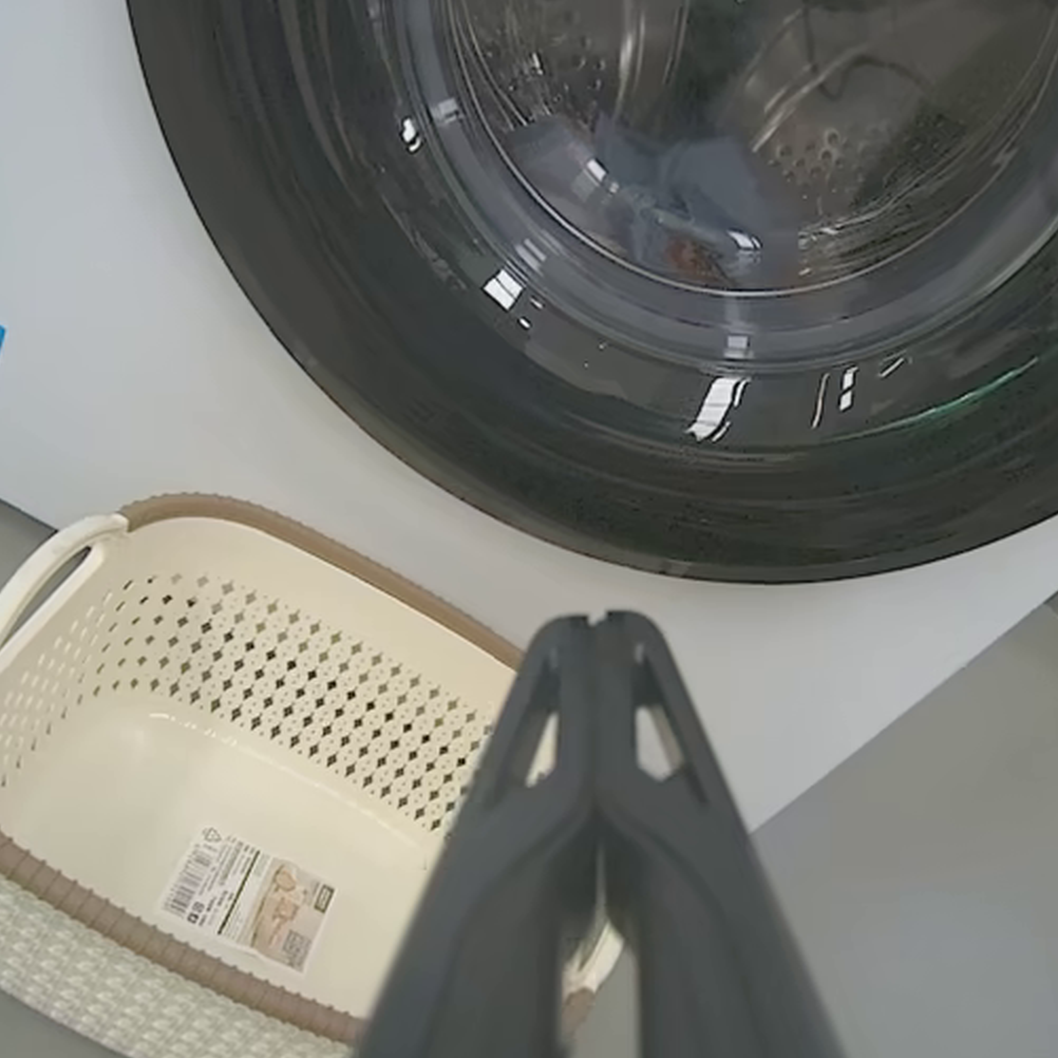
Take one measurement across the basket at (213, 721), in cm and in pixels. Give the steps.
Real size ≈ 22.7 cm
Edges: (80, 1031), (297, 527)
Apparent size = sqrt((297 - 80)^2 + (1031 - 527)^2) = 549 px
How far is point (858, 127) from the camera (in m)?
0.432
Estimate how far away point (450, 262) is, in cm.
43.4
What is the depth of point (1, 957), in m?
0.366
